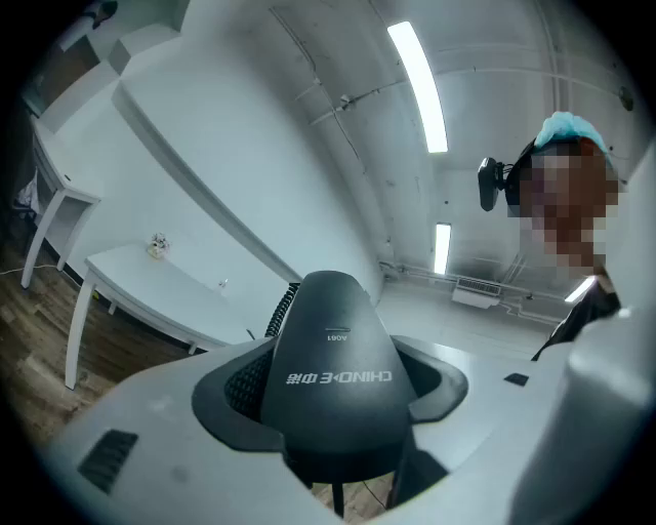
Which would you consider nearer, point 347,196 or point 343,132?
point 343,132

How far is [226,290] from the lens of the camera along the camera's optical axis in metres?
1.46

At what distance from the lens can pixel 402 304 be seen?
11.665ft

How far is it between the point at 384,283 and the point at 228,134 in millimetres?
4303

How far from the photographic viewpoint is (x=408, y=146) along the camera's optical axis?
1.55 m

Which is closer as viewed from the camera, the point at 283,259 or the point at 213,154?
the point at 213,154

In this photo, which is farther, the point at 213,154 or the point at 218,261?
the point at 218,261

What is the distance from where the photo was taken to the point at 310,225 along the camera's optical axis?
1.96m

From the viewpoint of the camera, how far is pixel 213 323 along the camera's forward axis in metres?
0.74

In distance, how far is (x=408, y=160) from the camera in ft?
5.59

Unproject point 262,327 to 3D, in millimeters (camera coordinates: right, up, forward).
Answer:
(-861, -851, 1837)

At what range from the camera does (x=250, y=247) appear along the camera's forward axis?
1.59 m

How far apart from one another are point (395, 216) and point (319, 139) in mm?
1751

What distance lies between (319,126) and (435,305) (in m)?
4.11

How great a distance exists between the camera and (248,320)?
1.69 metres

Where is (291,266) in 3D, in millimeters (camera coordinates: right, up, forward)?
(-458, -47, 1855)

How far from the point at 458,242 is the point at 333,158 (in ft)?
8.15
